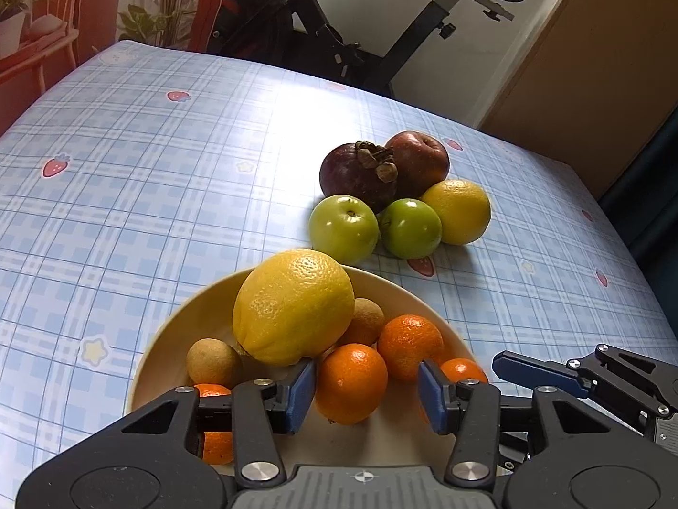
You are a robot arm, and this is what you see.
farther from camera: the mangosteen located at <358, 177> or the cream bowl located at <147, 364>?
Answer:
the mangosteen
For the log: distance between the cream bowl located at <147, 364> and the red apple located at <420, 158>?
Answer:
9.8 inches
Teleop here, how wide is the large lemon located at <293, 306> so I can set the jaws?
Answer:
2.4 inches
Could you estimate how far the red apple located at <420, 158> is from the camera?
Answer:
11.2 inches
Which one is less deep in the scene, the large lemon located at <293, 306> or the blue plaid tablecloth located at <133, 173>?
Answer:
the large lemon
